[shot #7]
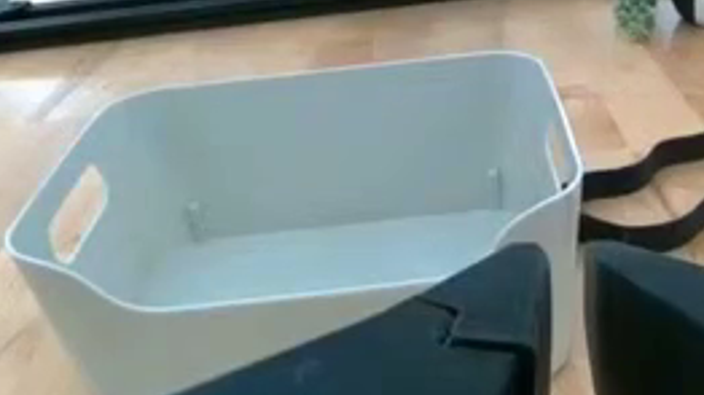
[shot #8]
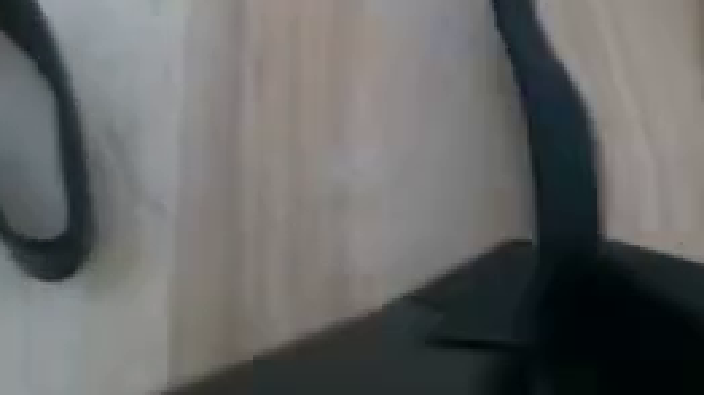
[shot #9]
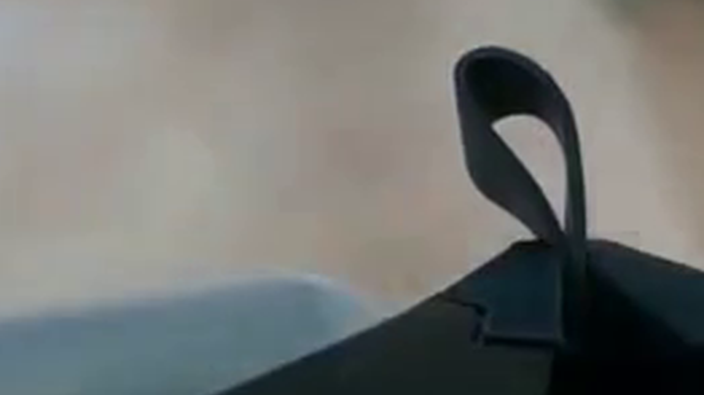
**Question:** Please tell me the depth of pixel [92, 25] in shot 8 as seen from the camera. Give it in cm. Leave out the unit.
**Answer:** 9.3

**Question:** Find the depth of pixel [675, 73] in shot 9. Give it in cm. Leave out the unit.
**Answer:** 35.9

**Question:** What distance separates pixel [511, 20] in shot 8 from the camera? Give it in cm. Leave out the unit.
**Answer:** 9.7

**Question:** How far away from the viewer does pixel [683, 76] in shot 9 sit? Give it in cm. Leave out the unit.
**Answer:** 35.7

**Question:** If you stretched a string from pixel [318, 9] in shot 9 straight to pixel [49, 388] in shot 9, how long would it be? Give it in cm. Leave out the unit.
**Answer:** 24.0

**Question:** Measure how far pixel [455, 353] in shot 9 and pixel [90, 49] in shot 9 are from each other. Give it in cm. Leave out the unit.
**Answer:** 43.8

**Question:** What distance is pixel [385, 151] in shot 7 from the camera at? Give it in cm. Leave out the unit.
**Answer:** 40.9

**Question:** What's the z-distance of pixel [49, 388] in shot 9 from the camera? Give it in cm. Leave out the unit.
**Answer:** 27.7

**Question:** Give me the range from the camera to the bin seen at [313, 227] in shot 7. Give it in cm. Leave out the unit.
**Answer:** 42.9

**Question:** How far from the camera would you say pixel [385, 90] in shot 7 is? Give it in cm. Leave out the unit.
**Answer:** 39.6

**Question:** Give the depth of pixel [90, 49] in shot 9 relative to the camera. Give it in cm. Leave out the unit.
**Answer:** 47.1

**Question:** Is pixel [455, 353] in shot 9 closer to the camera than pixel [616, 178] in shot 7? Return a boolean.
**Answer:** true

